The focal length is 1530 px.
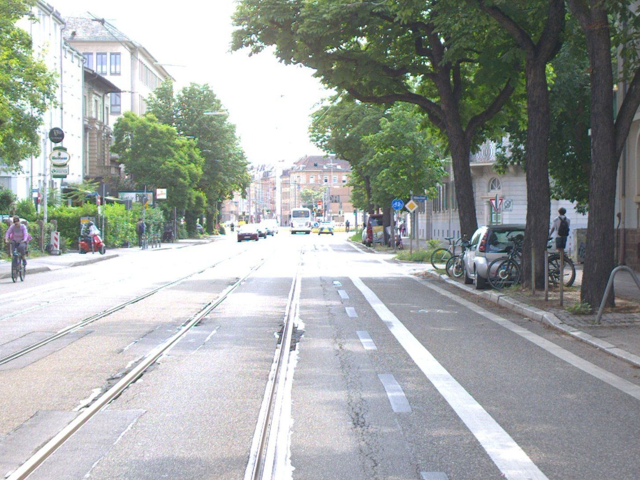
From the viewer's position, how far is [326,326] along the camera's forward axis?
2193cm

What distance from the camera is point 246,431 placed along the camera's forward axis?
11037mm

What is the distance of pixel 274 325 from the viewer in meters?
21.6

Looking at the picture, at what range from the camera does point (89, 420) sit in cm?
1159

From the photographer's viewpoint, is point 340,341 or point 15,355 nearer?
point 15,355

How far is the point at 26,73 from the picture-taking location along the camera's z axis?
4648 cm

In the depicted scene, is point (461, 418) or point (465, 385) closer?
point (461, 418)

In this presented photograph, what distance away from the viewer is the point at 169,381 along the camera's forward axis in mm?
14457

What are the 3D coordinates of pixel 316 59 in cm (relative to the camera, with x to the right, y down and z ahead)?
(-10, -506, 4298)

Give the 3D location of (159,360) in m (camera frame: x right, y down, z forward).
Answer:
(-1.74, 1.30, 16.59)

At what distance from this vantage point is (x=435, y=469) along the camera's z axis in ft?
31.2

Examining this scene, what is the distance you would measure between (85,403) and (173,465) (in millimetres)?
3487

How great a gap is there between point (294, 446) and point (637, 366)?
24.4 feet

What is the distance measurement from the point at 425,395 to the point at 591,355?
525cm

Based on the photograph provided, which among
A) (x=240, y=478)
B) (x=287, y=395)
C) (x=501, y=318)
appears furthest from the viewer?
(x=501, y=318)

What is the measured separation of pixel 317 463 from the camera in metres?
9.69

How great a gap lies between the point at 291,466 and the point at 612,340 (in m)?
10.9

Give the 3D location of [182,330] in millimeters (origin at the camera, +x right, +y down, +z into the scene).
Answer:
(-1879, 1224, 20858)

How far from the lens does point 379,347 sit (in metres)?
18.2

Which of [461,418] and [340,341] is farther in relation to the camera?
[340,341]

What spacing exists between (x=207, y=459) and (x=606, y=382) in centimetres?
628

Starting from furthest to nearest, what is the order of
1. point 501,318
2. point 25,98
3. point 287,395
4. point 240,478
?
point 25,98
point 501,318
point 287,395
point 240,478

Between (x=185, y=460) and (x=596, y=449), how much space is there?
2.93 m
